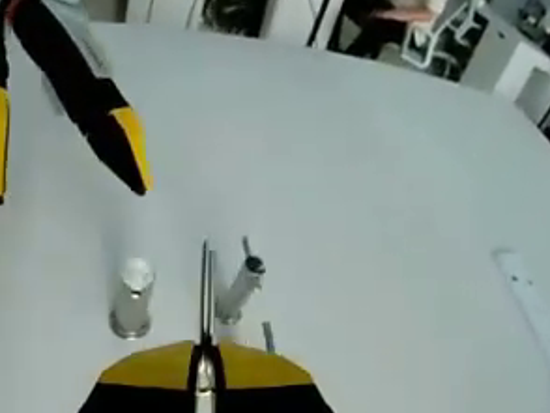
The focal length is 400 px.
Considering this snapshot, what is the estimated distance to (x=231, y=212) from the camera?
0.33 metres

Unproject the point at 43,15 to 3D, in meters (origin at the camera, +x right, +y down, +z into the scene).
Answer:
(-0.126, -0.108, 0.177)

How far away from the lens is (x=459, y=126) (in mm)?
653

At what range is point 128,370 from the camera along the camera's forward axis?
8.9cm

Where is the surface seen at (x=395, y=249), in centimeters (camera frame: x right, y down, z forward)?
(11.8, 4.2, 37.4)

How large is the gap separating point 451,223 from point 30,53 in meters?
0.45

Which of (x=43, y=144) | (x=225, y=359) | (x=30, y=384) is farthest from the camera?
(x=43, y=144)

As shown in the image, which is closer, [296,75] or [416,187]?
[416,187]

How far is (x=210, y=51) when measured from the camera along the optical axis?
0.53 meters

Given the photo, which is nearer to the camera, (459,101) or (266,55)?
(266,55)

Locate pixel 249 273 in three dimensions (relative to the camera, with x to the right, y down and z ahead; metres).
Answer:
(-0.013, 0.038, 0.222)

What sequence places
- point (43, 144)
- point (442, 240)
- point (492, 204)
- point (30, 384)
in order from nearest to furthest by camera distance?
point (30, 384), point (43, 144), point (442, 240), point (492, 204)

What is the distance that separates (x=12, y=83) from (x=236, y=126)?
0.841ft

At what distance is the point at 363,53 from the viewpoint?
2.20 metres

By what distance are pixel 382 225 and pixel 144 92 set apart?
290 millimetres

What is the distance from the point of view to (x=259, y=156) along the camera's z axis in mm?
398

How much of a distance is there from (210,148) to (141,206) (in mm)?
105

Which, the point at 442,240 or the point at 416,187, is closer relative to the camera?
the point at 442,240

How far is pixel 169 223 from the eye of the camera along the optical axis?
0.30 metres

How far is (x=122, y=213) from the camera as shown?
0.956ft

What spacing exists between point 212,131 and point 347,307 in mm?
219

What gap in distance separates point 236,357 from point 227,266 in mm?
195

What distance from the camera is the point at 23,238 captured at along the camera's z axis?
24.3 centimetres
